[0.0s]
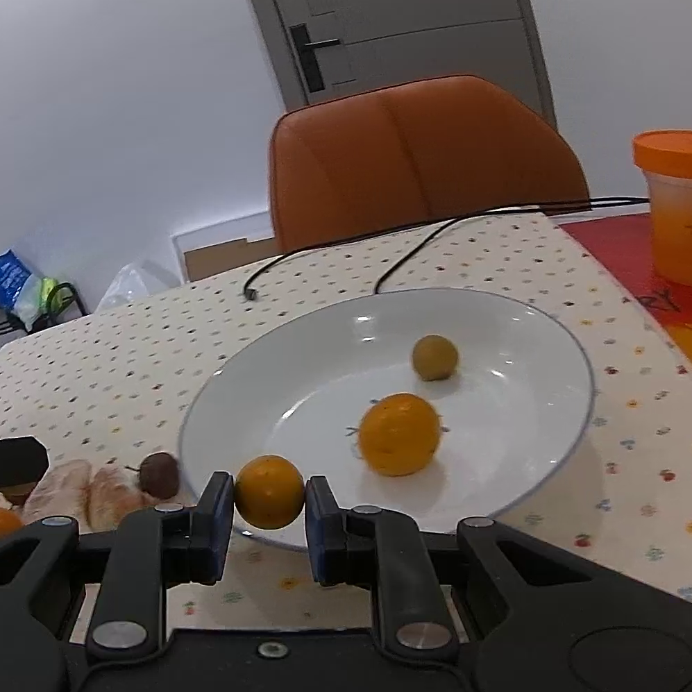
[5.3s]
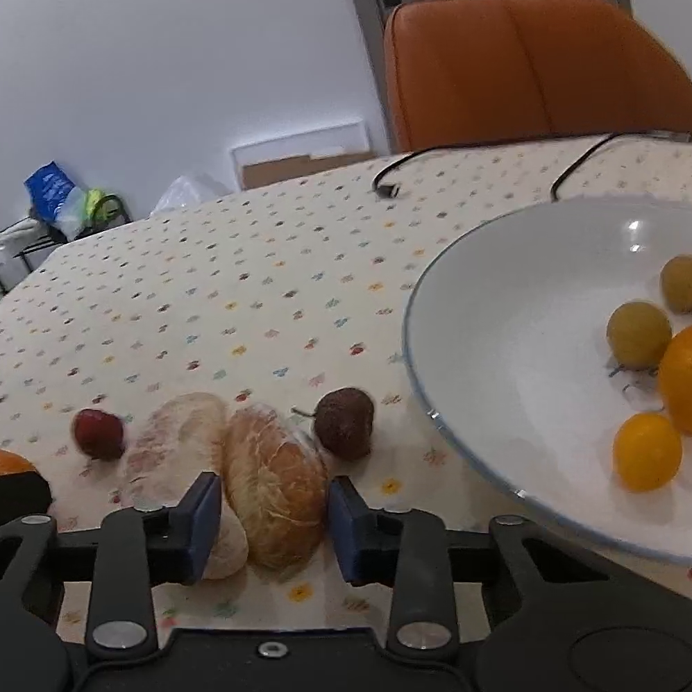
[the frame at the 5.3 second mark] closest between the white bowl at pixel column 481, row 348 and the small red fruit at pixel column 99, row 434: the white bowl
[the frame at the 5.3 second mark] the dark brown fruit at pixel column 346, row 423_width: 2 centimetres
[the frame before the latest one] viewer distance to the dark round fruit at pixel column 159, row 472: 27 centimetres
